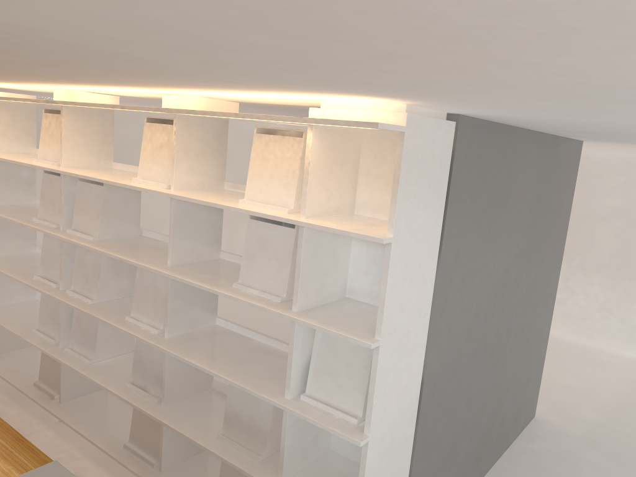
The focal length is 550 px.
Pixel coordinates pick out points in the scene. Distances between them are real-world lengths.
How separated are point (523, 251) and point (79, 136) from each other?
2.37 metres

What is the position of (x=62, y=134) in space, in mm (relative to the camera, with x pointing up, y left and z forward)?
(531, 1304, 2810)

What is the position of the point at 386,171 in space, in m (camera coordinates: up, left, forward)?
(0.24, -0.25, 2.00)

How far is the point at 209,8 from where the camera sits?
56 cm

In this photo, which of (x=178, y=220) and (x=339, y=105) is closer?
(x=339, y=105)

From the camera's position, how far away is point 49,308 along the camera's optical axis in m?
3.15

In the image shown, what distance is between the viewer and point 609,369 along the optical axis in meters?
4.66

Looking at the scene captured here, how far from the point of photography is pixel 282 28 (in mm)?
633

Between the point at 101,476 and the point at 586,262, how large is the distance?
4.46 metres

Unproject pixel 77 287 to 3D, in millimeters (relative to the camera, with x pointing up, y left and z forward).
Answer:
(-261, 1273, 2912)

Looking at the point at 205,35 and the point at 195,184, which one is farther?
the point at 195,184

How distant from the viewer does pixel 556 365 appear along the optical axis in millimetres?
4635

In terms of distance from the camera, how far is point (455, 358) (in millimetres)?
2274

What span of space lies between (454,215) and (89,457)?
220 centimetres

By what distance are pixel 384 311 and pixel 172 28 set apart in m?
1.19

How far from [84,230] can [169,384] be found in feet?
3.06

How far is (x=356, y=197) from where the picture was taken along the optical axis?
2087 millimetres

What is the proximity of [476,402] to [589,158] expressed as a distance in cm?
339

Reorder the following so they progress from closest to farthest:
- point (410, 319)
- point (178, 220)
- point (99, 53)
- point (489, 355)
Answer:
point (99, 53) < point (410, 319) < point (178, 220) < point (489, 355)

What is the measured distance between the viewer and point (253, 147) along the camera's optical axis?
2.08 m

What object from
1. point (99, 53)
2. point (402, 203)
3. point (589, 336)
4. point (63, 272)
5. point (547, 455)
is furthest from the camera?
point (589, 336)

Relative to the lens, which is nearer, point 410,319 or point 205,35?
point 205,35

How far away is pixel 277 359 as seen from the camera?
2.31 m
